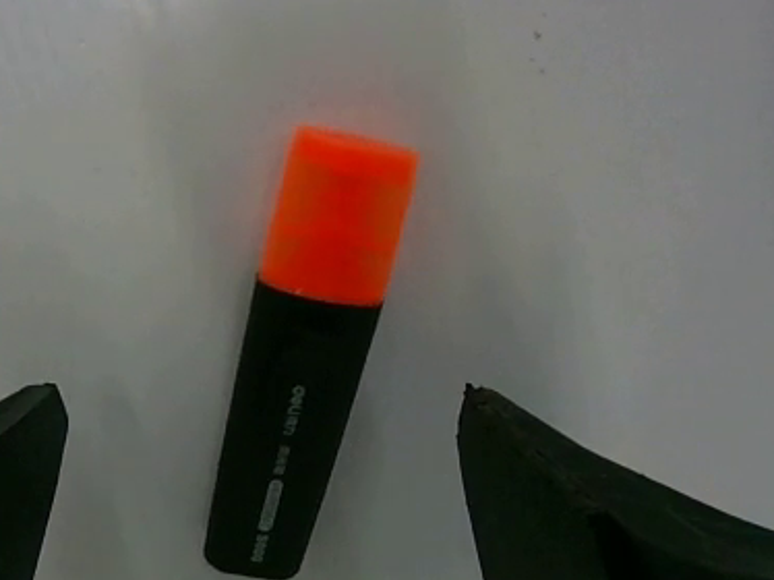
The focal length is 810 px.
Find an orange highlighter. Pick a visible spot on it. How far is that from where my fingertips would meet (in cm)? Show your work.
Where the fingertips would meet: at (254, 410), depth ≈ 14.9 cm
Orange highlighter: at (346, 193), depth ≈ 16.0 cm
Ahead = object depth - fingertip depth = 16.0 - 14.9 = 1.1 cm
Right of the fingertips ≈ 1.8 cm
Down from the fingertips ≈ -4.1 cm
Distance = √(ahead² + right² + down²) = √(1.1² + 1.8² + (-4.1)²) = 4.6 cm
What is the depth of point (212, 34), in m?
0.163
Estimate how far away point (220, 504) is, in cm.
18.8
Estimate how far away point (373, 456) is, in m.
0.196
